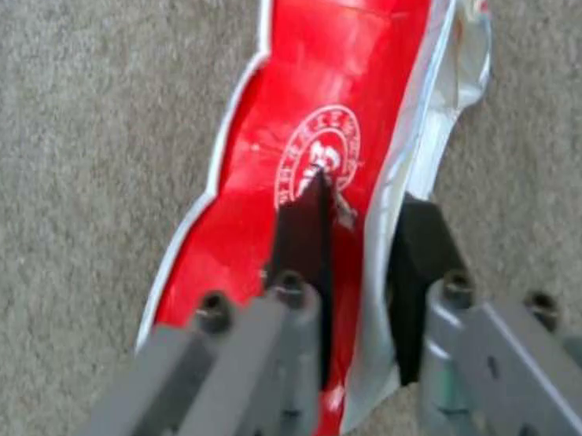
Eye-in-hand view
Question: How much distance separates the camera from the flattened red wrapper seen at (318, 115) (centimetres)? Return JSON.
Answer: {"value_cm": 13}

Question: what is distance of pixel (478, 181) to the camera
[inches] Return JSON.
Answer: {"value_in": 5}

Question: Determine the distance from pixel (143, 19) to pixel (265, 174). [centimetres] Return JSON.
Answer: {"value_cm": 8}

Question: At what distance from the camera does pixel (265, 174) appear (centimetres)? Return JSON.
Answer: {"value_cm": 13}

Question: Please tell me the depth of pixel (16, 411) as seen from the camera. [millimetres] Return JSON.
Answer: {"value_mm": 152}

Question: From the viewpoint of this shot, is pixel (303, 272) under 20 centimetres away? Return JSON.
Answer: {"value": true}

